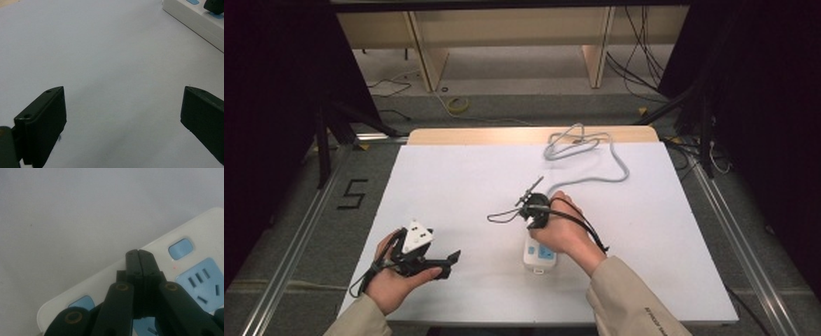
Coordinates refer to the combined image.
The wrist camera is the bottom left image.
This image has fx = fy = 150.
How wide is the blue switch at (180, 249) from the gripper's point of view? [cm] It measures about 1.1cm.
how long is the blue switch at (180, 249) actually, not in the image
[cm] 1.9cm.
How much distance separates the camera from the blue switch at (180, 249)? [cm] Somewhere near 11.4cm.
